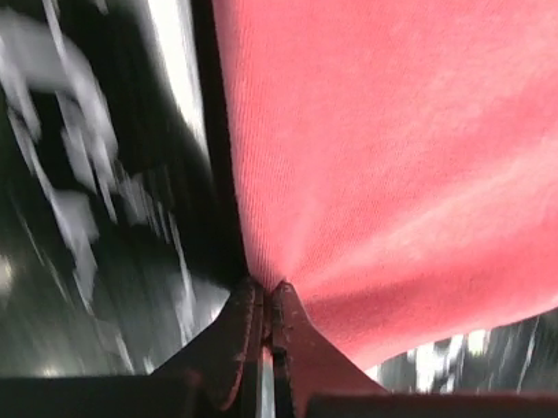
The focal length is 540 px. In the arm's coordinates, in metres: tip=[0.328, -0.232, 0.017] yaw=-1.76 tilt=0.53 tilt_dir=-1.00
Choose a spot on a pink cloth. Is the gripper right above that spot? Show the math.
Pink cloth: pixel (470, 74)
Spot straight below the gripper: (265, 289)
Offset right in the picture ≈ 0.054 m
Offset up in the picture ≈ 0.058 m
Picture right, in the arm's axes = (cos(yaw), sin(yaw)) = (cos(-1.76), sin(-1.76)) = (-0.188, -0.982)
Picture up, in the arm's axes = (-sin(yaw), cos(yaw)) = (0.982, -0.188)
Move = offset right × picture right + offset up × picture up = 0.054 × (-0.188, -0.982) + 0.058 × (0.982, -0.188) = (0.047, -0.064) m
Goal = tip + move = (0.328, -0.232) + (0.047, -0.064) = (0.375, -0.296) m
Length of the move = √(0.047² + (-0.064)²) = 0.079 m
Lined up (within 0.02 m)? 0.079 ≥ 0.02, so no
